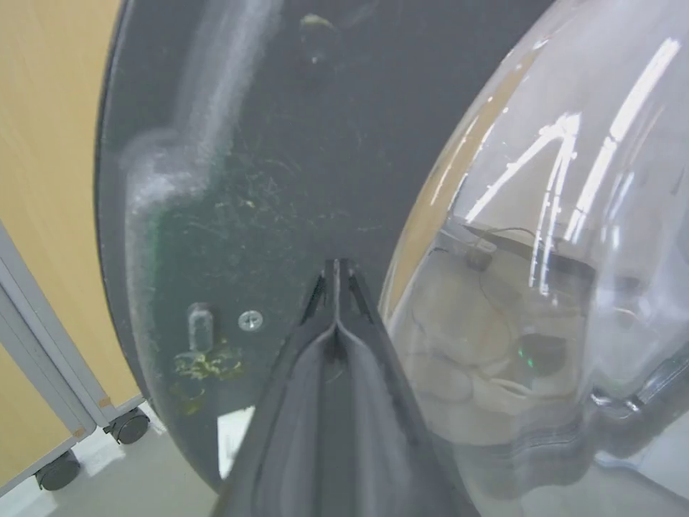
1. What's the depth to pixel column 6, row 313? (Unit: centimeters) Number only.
51
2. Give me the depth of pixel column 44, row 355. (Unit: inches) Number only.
22
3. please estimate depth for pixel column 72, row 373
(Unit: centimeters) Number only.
59
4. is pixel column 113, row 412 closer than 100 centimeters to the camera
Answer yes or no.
yes
